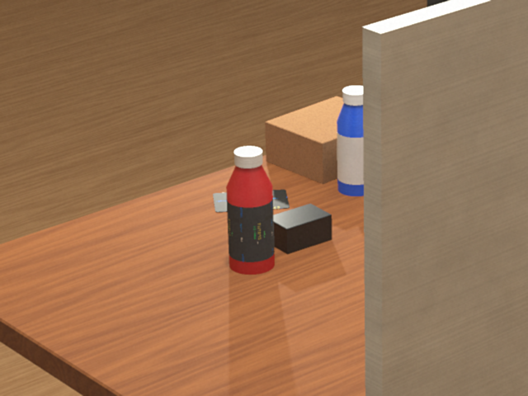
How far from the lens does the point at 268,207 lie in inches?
82.76

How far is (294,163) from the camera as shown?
2.371 m

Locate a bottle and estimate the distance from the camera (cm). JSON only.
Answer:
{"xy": [250, 214], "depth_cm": 209.5}

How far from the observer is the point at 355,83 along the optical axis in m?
5.009

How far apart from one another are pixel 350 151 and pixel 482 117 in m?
0.769

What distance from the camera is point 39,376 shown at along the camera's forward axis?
364.4cm

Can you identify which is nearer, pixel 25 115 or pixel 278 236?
pixel 278 236

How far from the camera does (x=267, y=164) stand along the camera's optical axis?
2.402 meters

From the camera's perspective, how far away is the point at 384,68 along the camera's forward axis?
1.435 metres

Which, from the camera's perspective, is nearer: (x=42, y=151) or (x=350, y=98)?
(x=350, y=98)

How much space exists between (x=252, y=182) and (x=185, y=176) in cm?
240.6

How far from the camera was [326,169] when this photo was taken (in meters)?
2.338

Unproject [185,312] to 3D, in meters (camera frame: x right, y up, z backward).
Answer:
(-0.081, -0.118, -2.046)

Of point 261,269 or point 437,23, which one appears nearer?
point 437,23

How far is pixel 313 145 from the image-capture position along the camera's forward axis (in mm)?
2334

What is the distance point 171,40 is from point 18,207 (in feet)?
3.727

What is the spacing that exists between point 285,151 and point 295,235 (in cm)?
23.4

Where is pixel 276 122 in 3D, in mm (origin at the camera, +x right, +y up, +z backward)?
(15, 91, -2385)
